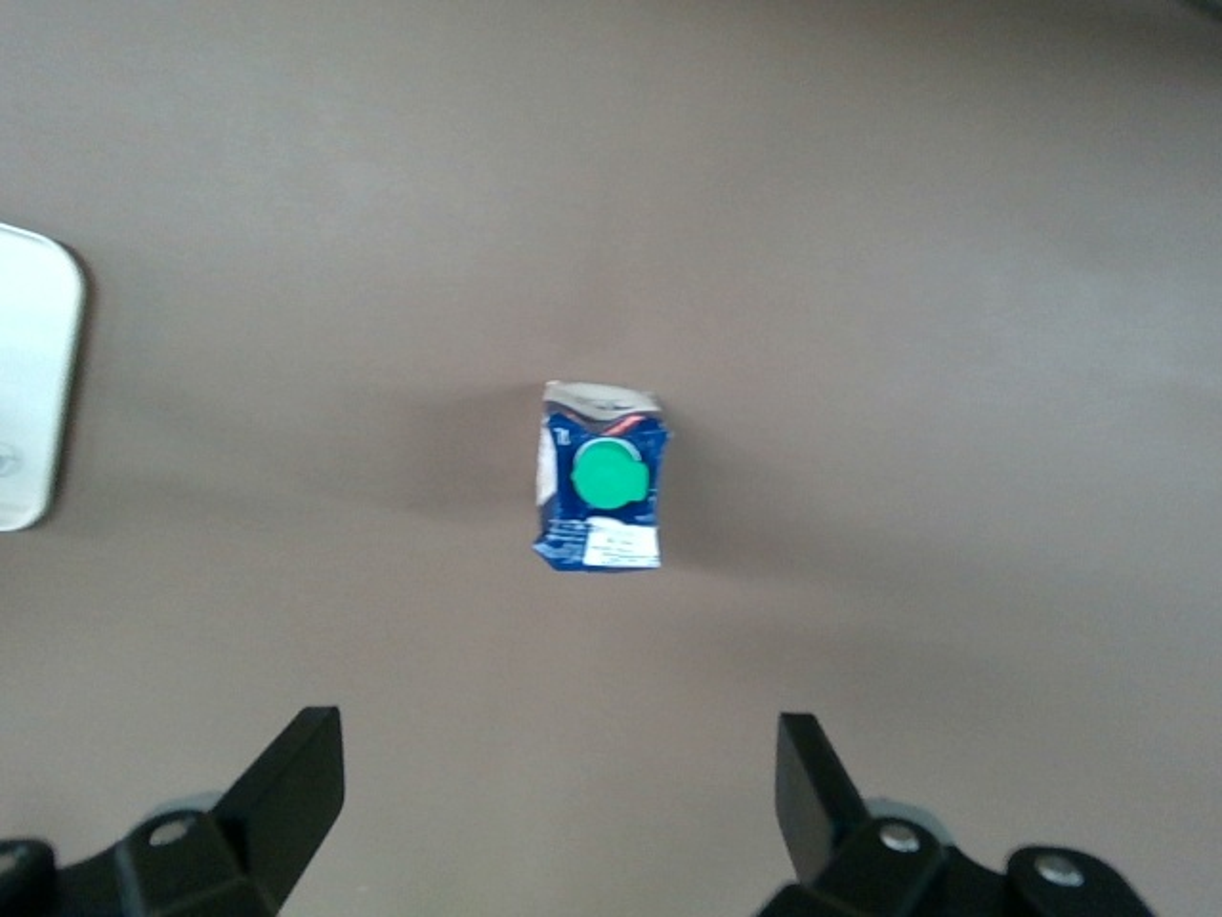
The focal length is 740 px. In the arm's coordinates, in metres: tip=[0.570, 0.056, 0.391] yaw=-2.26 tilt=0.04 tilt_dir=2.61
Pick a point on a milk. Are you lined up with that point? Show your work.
Milk: pixel (600, 501)
Where the gripper would land: (586, 523)
Offset right in the picture ≈ 0.007 m
Offset up in the picture ≈ 0.012 m
Picture right, in the arm's axes = (cos(yaw), sin(yaw)) = (cos(-2.26), sin(-2.26)) = (-0.636, -0.772)
Picture up, in the arm's axes = (-sin(yaw), cos(yaw)) = (0.772, -0.636)
Move = offset right × picture right + offset up × picture up = 0.007 × (-0.636, -0.772) + 0.012 × (0.772, -0.636) = (0.005, -0.013) m
New position = tip + move = (0.570, 0.056) + (0.005, -0.013) = (0.575, 0.043) m
Length of the move = √(0.005² + (-0.013)²) = 0.014 m
Lined up (within 0.02 m)? 0.014 < 0.02, so yes
